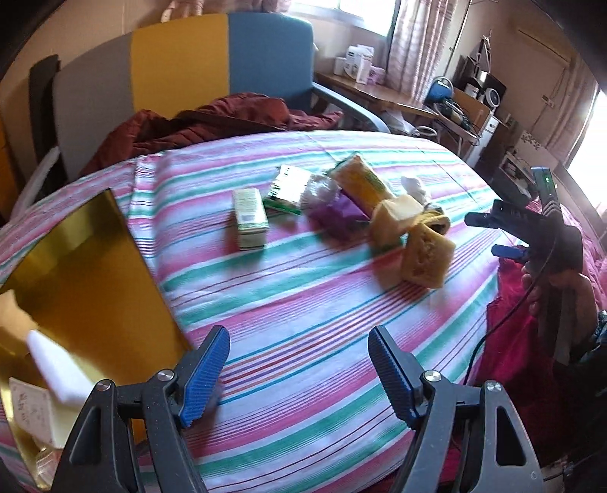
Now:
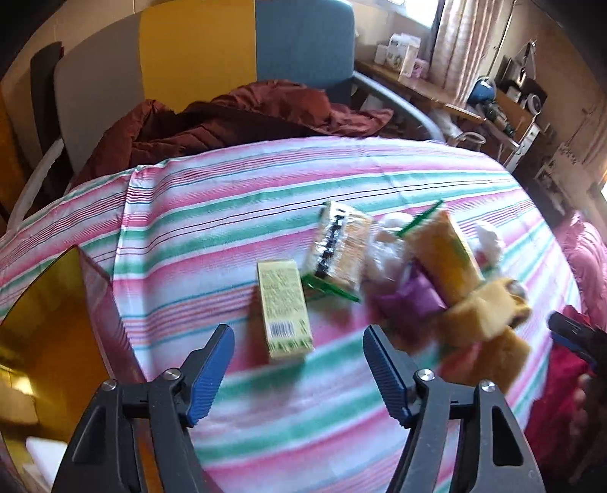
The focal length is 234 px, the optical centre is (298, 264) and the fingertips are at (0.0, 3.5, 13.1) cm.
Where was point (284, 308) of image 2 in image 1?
[249, 208]
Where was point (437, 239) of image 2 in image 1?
[353, 173]
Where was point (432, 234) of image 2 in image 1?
[348, 171]
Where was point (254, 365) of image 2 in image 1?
[229, 252]
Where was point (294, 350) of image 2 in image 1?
[256, 227]
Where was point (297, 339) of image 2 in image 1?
[257, 222]
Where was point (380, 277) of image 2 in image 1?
[315, 200]
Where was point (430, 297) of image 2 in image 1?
[352, 208]
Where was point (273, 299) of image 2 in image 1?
[242, 204]
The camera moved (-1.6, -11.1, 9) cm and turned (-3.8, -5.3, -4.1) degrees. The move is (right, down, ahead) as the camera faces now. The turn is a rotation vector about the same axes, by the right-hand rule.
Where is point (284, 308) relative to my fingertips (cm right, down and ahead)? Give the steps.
Same point in image 1: (249, 208)
Lens distortion: small
Corrected for the turn = (249, 208) rotated by (3.8, 5.3, 4.1) degrees = (275, 190)
Shift in y = 190 - 308 = -118 px
Pixels from centre = 190 - 264 = -74 px
Depth = (focal length * move down - pixels from centre * move ahead) / shift = (234 * (-11.1) - (-74) * 9) / (-118) = (-2597.4 - (-666)) / (-118) = -1931.4 / (-118) = 16.4 cm
Right of the camera = (x - centre x) * depth / focal length = (284 - 298) * 16.4 / 234 = -1.0 cm
Down from the camera = (y - centre y) * depth / focal length = (308 - 264) * 16.4 / 234 = 3.1 cm
Offset = (right, down, depth) - fingertips = (-1.0, 3.1, 16.4) - (0.0, 3.5, 13.1) = (-1.0, -0.4, 3.3) cm
Between the fingers? no
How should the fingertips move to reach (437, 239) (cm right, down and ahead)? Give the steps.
Same point in image 1: (353, 173)
Lens distortion: too large to triangulate
Depth by eye ≈ 18.0 cm
Right of the camera ≈ 12.3 cm
Down from the camera ≈ -2.3 cm
Offset = (right, down, depth) - fingertips = (12.3, -2.3, 18.0) - (0.0, 3.5, 13.1) = (12.3, -5.8, 4.9) cm
Between the fingers? no
